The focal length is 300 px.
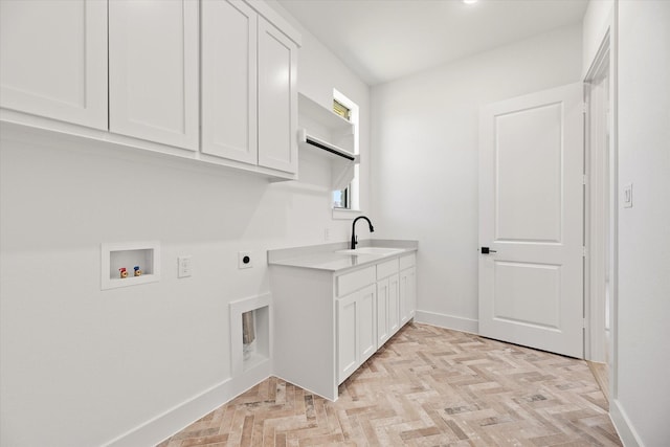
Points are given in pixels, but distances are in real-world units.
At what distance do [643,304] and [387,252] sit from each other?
1.76 meters

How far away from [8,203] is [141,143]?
0.51 metres

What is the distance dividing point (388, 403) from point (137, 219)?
1817 mm

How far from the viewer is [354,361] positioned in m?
2.12

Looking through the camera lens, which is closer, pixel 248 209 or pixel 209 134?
pixel 209 134

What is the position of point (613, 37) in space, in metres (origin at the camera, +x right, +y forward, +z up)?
(1.60, 1.69, 1.07)

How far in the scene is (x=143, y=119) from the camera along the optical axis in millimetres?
1260

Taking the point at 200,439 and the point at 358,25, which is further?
the point at 358,25

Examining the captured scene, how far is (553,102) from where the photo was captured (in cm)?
261

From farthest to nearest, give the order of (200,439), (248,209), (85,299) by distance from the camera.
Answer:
(248,209) → (200,439) → (85,299)

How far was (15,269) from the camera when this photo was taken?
1136 millimetres

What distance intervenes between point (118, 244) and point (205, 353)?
83 centimetres

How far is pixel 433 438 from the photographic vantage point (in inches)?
62.4

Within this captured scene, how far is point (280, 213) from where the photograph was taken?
2.37m

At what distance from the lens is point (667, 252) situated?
3.83ft

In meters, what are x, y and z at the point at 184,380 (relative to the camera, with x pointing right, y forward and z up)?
(-0.86, 1.70, -0.90)

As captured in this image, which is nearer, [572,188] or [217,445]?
[217,445]

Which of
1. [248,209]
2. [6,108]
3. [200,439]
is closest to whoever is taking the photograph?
[6,108]

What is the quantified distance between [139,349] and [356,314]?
1.32 meters

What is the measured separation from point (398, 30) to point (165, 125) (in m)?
2.34

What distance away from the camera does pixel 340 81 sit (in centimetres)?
320

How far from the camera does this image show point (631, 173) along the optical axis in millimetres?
1469

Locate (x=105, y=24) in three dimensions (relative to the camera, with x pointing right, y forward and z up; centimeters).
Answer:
(-89, 114, 77)
